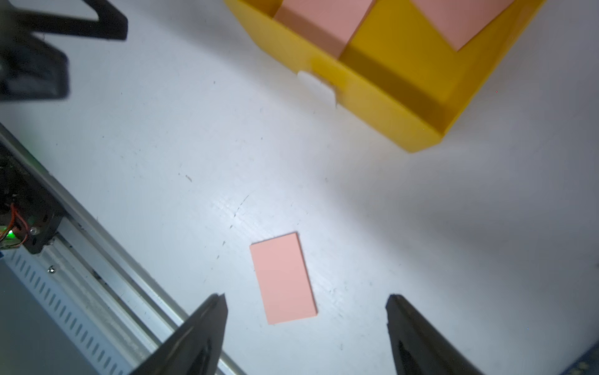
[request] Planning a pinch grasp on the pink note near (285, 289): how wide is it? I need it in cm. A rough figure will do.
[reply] 5 cm
